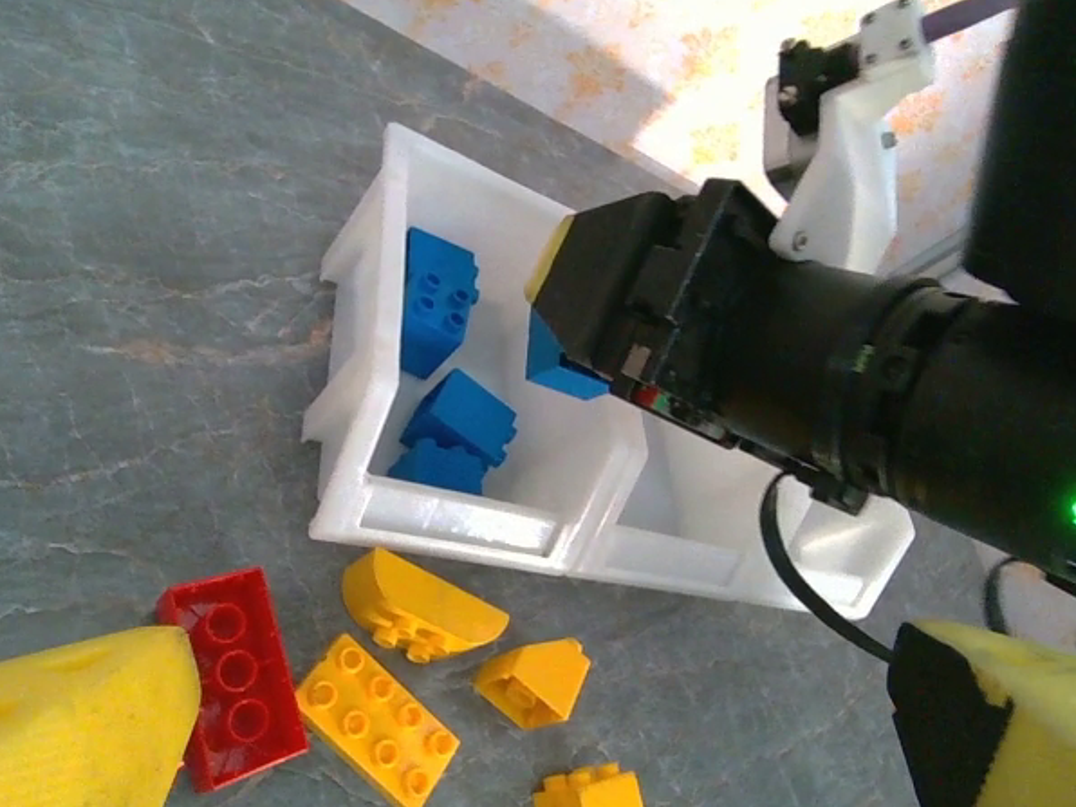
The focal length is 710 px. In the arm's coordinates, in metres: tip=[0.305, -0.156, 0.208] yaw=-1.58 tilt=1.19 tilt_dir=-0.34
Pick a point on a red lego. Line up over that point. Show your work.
Red lego: pixel (246, 730)
Where the gripper would land: (161, 798)
Error right in the picture ≈ 0.016 m
Error up in the picture ≈ 0.018 m
Picture right, in the arm's axes = (cos(yaw), sin(yaw)) = (cos(-1.58), sin(-1.58)) = (-0.009, -1.000)
Picture up, in the arm's axes = (-sin(yaw), cos(yaw)) = (1.000, -0.009)
Move = error right * picture right + error up * picture up = 0.016 * (-0.009, -1.000) + 0.018 * (1.000, -0.009) = (0.018, -0.016) m
New position = tip + move = (0.305, -0.156) + (0.018, -0.016) = (0.323, -0.172) m
Distance to move = sqrt(0.018^2 + (-0.016)^2) = 0.024 m
Lined up before the move (within 0.02 m)? 0.024 >= 0.02, so no
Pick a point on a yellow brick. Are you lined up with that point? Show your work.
Yellow brick: pixel (351, 701)
Where the gripper would land: (161, 798)
Error right in the picture ≈ 0.054 m
Error up in the picture ≈ 0.033 m
Picture right, in the arm's axes = (cos(yaw), sin(yaw)) = (cos(-1.58), sin(-1.58)) = (-0.009, -1.000)
Picture up, in the arm's axes = (-sin(yaw), cos(yaw)) = (1.000, -0.009)
Move = error right * picture right + error up * picture up = 0.054 * (-0.009, -1.000) + 0.033 * (1.000, -0.009) = (0.033, -0.054) m
New position = tip + move = (0.305, -0.156) + (0.033, -0.054) = (0.338, -0.210) m
Distance to move = sqrt(0.033^2 + (-0.054)^2) = 0.063 m
Lined up (within 0.02 m)? 0.063 >= 0.02, so no
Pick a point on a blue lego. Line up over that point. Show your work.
Blue lego: pixel (463, 414)
Where the gripper would land: (161, 798)
Error right in the picture ≈ 0.078 m
Error up in the picture ≈ 0.157 m
Picture right, in the arm's axes = (cos(yaw), sin(yaw)) = (cos(-1.58), sin(-1.58)) = (-0.009, -1.000)
Picture up, in the arm's axes = (-sin(yaw), cos(yaw)) = (1.000, -0.009)
Move = error right * picture right + error up * picture up = 0.078 * (-0.009, -1.000) + 0.157 * (1.000, -0.009) = (0.156, -0.079) m
New position = tip + move = (0.305, -0.156) + (0.156, -0.079) = (0.461, -0.235) m
Distance to move = sqrt(0.156^2 + (-0.079)^2) = 0.175 m
Lined up before the move (within 0.02 m)? 0.175 >= 0.02, so no
